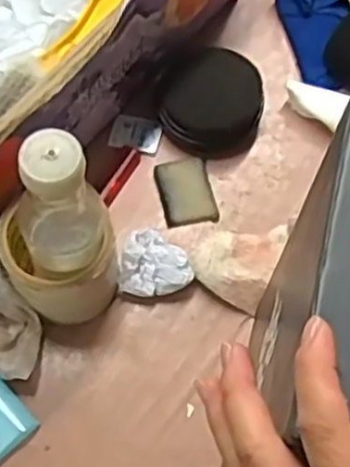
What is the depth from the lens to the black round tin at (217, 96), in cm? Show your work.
Edges: (210, 47), (210, 158)
Real size across the view ≈ 9.9 cm
Size in the image = 158 - 47 = 111 px
Focal length ≈ 740 px
Distance = focal length · real size / size in the image = 740 · 9.9 / 111 = 66.0 cm
